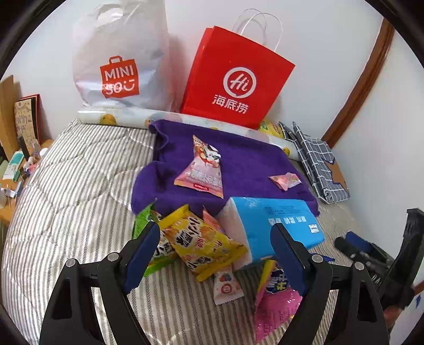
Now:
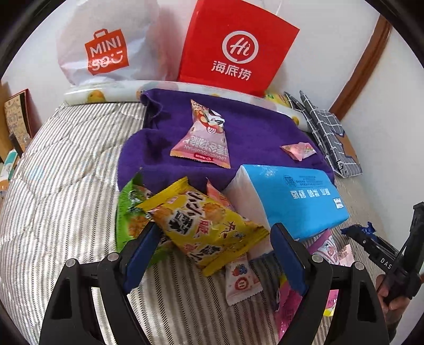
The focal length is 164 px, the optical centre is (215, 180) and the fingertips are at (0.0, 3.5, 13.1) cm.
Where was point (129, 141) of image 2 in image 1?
[142, 171]
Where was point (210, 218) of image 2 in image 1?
[205, 237]
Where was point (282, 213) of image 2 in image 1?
[259, 236]
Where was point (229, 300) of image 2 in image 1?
[216, 301]
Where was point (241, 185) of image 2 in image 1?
[229, 213]
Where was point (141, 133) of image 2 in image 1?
[152, 165]
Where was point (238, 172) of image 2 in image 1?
[228, 202]
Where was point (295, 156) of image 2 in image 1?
[281, 186]
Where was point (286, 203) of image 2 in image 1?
[264, 228]
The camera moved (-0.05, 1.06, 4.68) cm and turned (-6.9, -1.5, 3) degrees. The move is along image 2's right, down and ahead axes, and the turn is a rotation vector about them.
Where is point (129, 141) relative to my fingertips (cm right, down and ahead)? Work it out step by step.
Same point in image 1: (142, 171)
Lens distortion: too large to triangulate
Depth ~ 14.9 cm
Right of the camera ~ -8.9 cm
Down from the camera ~ -4.1 cm
Offset = (right, down, depth) - fingertips = (-8.9, -4.1, 14.9) - (0.0, 3.5, 13.1) = (-8.9, -7.6, 1.8) cm
Between the fingers? no
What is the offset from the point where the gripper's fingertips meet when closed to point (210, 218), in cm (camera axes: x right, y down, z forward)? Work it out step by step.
Same point in image 1: (205, 237)
Lens distortion: small
Without the rotation = (205, 237) rotated by (6.9, 1.5, -3) degrees = (212, 216)
Parallax in x = 212 - 210 = 2 px, too small to triangulate
Depth ~ 10.9 cm
Right of the camera = (x - centre x) * depth / focal length = (210 - 215) * 10.9 / 164 = -0.3 cm
Down from the camera = (y - centre y) * depth / focal length = (218 - 180) * 10.9 / 164 = 2.5 cm
Offset = (right, down, depth) - fingertips = (-0.3, 2.5, 10.9) - (0.0, 3.5, 13.1) = (-0.3, -1.0, -2.2) cm
Between the fingers? maybe
